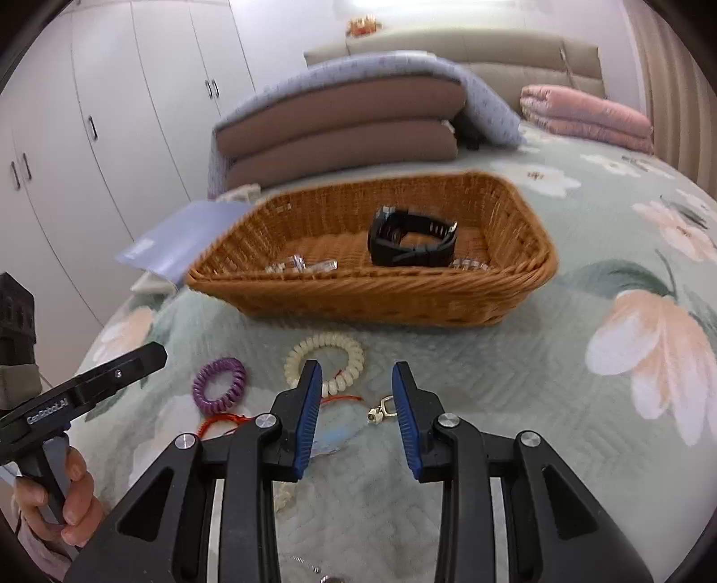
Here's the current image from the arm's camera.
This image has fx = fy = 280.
Input: Depth reading at the surface at 450,212?
Output: 272 mm
Input: Depth reading at the surface at 166,102?
Output: 883 mm
Input: Depth reading at the surface at 278,165?
Output: 601 mm
Input: Depth reading at the surface at 437,476?
Output: 65 mm
Input: Depth reading at the surface at 229,151?
Output: 605 mm
Input: Depth reading at the surface at 540,235?
Output: 143 mm
Input: Find the distance between the surface at 148,174 and the camera.
Output: 912 mm
Input: Compute the norm of the vector from the surface at 166,102 to the surface at 437,476.
Output: 1687 mm
